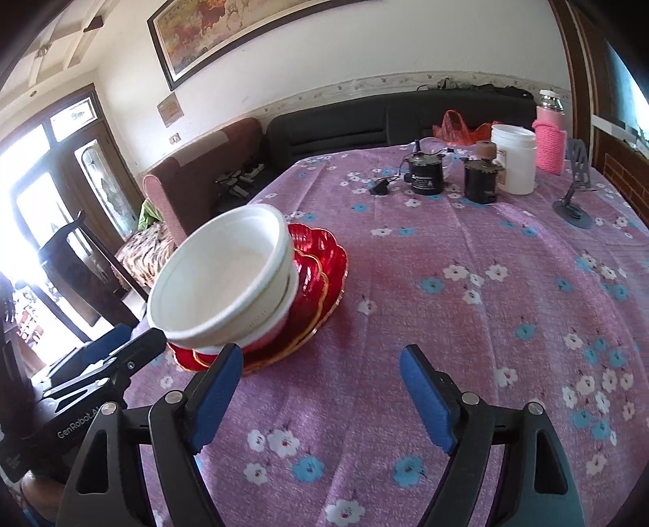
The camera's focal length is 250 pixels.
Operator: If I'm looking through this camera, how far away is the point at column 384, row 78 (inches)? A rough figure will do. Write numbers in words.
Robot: forty-five inches
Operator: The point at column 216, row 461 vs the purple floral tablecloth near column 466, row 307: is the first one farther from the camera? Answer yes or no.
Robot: no
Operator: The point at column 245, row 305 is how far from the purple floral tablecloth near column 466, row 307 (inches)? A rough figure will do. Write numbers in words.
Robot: seven inches
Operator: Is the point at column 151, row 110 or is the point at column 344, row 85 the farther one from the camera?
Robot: the point at column 151, row 110
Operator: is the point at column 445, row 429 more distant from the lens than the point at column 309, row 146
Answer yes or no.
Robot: no
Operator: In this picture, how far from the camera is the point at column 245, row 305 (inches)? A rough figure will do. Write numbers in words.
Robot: six inches
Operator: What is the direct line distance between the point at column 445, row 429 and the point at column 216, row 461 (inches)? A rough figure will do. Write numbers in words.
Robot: seven inches
